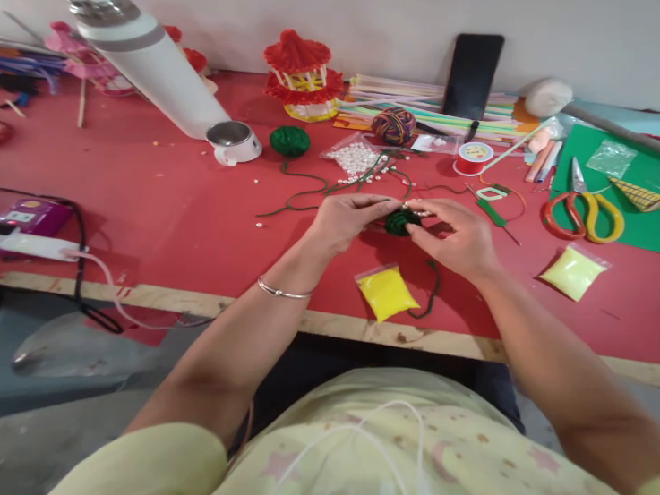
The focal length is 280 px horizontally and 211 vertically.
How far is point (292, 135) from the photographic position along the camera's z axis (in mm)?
424

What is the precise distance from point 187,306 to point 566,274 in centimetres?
48.6

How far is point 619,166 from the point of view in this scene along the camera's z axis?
35.9 centimetres

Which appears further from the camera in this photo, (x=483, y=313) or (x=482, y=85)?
(x=482, y=85)

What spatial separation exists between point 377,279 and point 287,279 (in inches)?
4.35

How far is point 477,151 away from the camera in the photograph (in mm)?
368

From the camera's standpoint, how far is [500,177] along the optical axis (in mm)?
395

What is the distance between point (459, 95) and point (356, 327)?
1.669ft

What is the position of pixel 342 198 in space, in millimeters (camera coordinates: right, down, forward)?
(18, -81, 343)

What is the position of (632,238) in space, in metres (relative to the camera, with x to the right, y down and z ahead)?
(0.427, -0.014, 0.323)

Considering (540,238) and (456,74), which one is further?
(456,74)

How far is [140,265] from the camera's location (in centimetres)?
43.9

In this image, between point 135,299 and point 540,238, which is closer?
point 540,238

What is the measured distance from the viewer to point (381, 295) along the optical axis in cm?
35.4

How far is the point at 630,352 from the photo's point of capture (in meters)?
0.294

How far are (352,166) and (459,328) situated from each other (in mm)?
343

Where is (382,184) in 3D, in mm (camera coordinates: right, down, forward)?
(84, -131, 422)

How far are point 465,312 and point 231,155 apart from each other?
0.459 m

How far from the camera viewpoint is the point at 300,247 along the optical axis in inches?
12.72

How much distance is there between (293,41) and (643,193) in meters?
0.573

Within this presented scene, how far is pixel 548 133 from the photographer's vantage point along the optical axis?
380 mm
